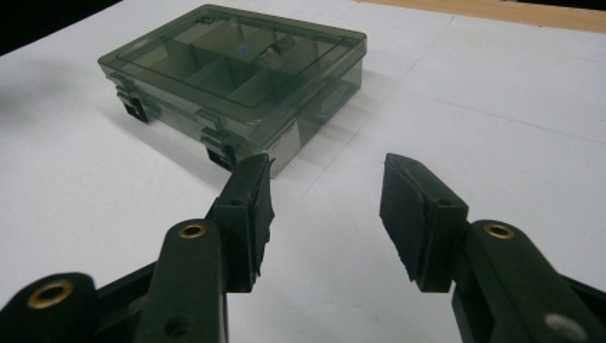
The surface at [272, 115] — depth (centimetres)? Answer in JSON.
=> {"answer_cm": 18.8}
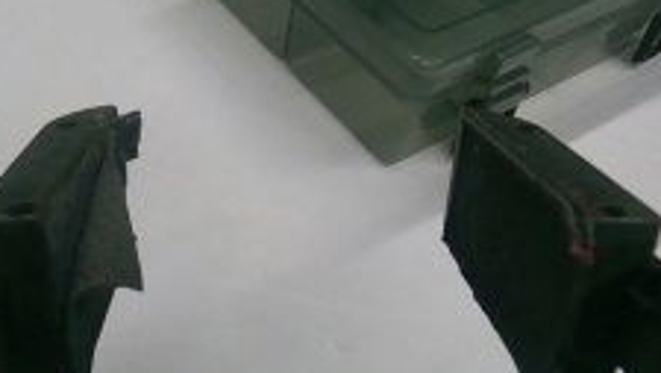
The surface at [280, 236] — depth (centimetres)? Answer in JSON.
=> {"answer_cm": 20.3}
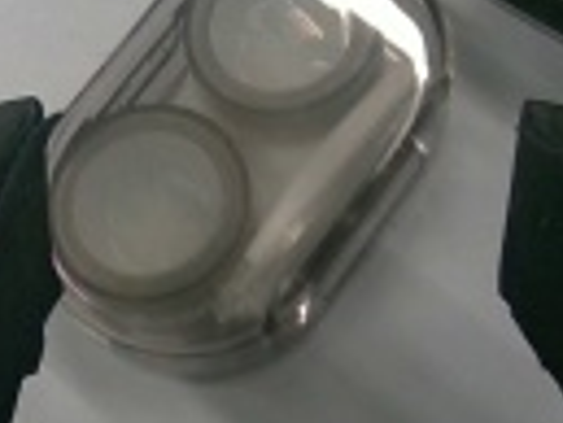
The surface at [477, 403] — depth (centimetres)? Answer in JSON.
=> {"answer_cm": 12.5}
